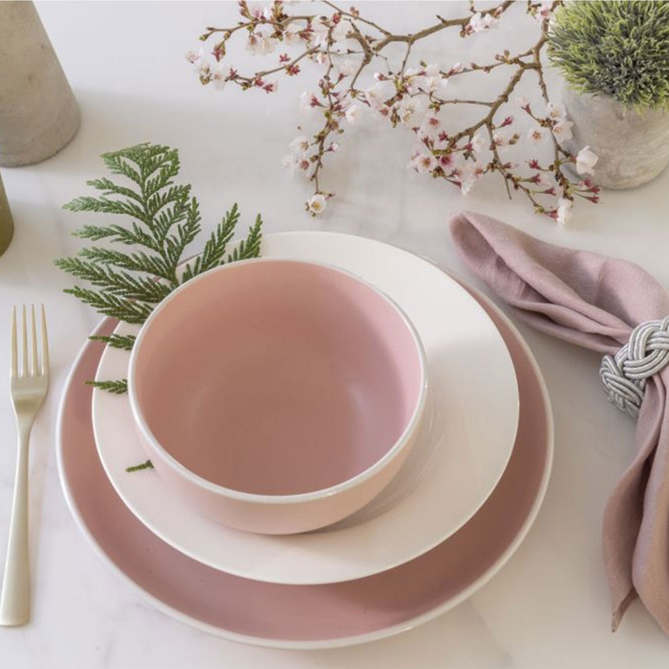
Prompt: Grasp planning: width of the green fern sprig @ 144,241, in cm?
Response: I'd say 11.3 centimeters.

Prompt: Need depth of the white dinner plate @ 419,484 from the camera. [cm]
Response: Roughly 67.6 centimeters from the viewpoint.

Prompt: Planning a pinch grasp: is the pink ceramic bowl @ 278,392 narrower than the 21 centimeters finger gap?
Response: Yes.

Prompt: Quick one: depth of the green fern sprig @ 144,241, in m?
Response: Estimated at 0.776 meters.

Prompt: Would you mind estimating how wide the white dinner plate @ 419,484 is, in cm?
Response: Roughly 19.6 centimeters.

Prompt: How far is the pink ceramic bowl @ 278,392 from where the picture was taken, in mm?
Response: I'd estimate 769 millimeters.

